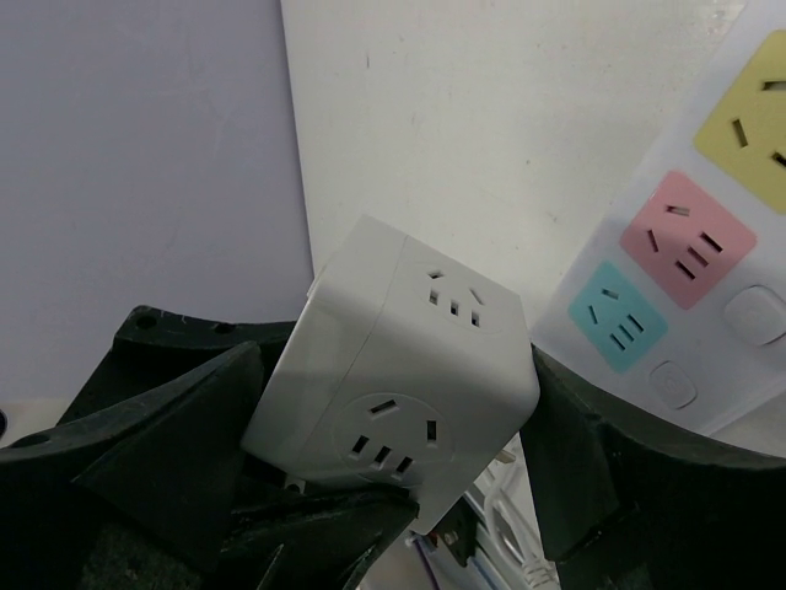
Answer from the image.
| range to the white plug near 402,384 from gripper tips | 4cm. |
